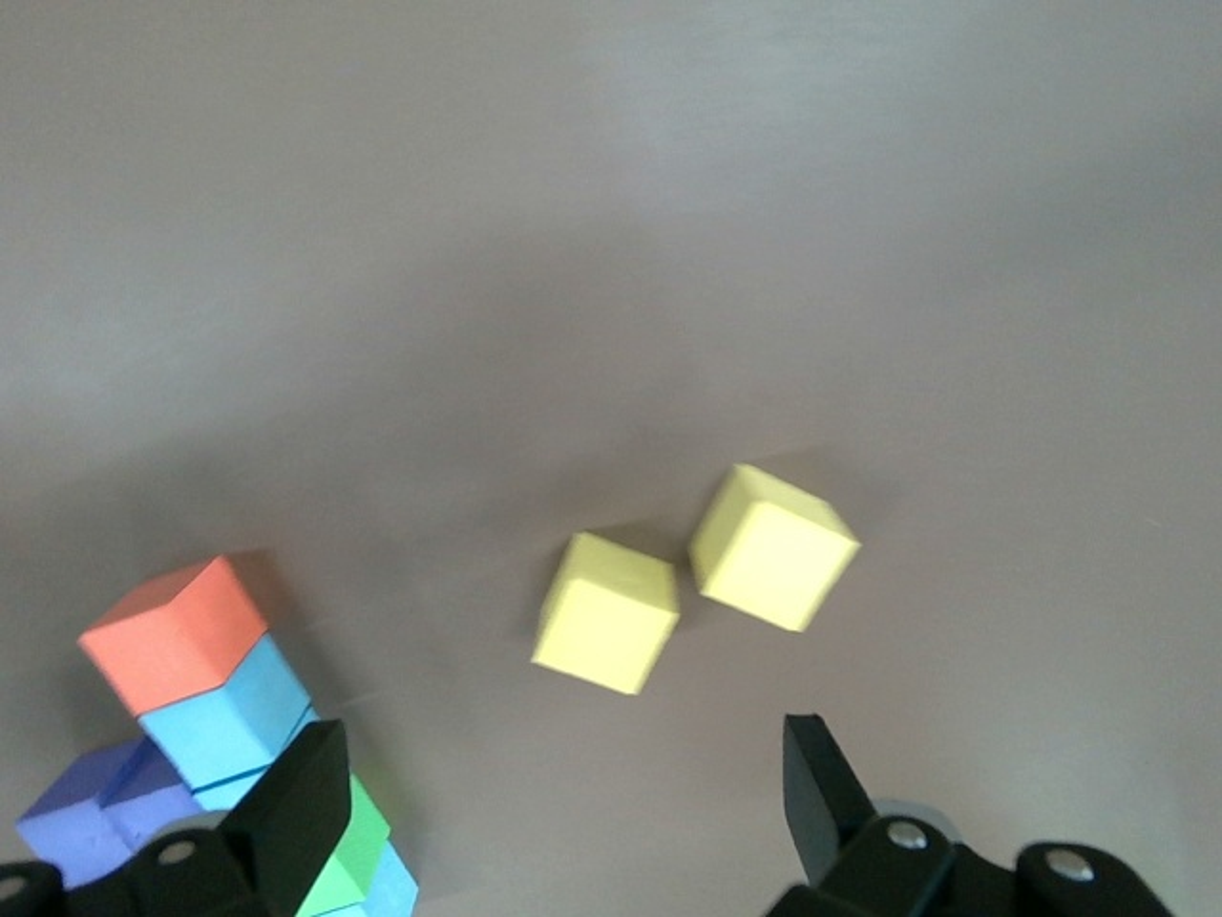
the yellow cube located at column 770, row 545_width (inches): 3.3
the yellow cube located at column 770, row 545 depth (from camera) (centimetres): 39.9
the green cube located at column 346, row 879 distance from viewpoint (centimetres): 49.2
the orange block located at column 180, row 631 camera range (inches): 16.8
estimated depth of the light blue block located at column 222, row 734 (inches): 17.7
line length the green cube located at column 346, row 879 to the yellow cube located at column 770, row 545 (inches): 14.4
